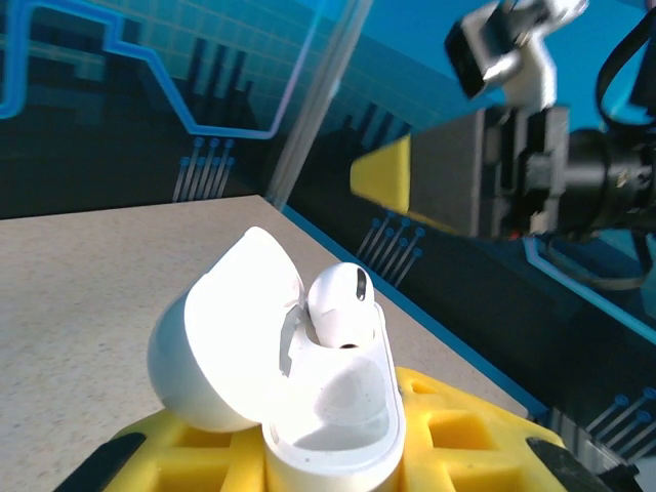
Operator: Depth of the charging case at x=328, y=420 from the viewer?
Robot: About 6.2 cm.
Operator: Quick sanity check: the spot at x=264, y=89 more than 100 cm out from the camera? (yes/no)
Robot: No.
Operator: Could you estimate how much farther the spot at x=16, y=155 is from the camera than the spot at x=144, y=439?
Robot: About 44.2 cm.
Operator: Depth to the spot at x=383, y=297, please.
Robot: About 79.5 cm.
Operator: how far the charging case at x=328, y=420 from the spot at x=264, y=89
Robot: About 78.7 cm.
